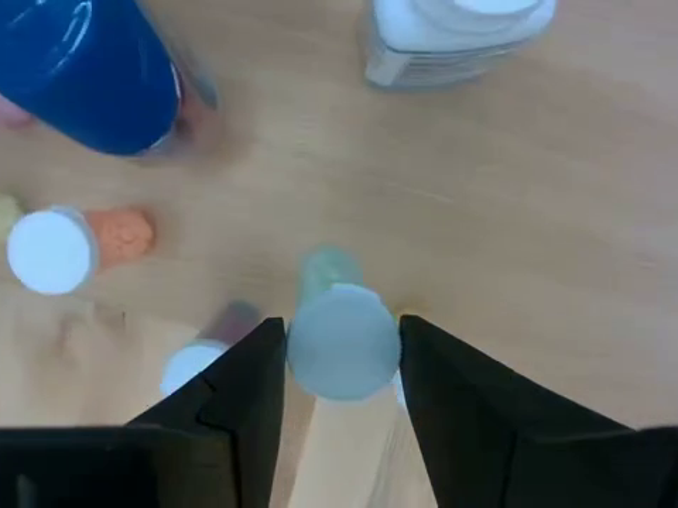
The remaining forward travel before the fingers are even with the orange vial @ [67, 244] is 3.4 cm.
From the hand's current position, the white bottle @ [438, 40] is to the right.
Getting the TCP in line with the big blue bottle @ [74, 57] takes 5.9 cm to the left and 6.3 cm up.
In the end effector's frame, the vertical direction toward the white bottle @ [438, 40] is up.
